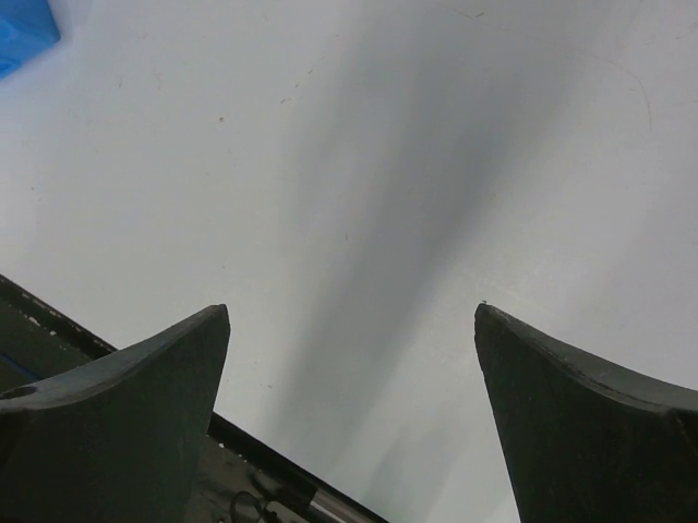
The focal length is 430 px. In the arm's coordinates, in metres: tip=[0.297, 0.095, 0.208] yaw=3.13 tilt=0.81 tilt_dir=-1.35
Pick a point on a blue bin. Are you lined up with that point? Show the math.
Blue bin: pixel (27, 24)
Going straight down, the gripper lands at: (411, 261)
Error right in the picture ≈ -0.309 m
Error up in the picture ≈ 0.193 m
Picture right, in the arm's axes = (cos(yaw), sin(yaw)) = (cos(3.13), sin(3.13)) = (-1.000, 0.012)
Picture up, in the arm's axes = (-sin(yaw), cos(yaw)) = (-0.012, -1.000)
Move = error right × picture right + error up × picture up = -0.309 × (-1.000, 0.012) + 0.193 × (-0.012, -1.000) = (0.307, -0.197) m
Target = tip + move = (0.297, 0.095) + (0.307, -0.197) = (0.604, -0.102) m
Length of the move = √(0.307² + (-0.197)²) = 0.365 m
Lined up (within 0.02 m)? 0.365 ≥ 0.02, so no
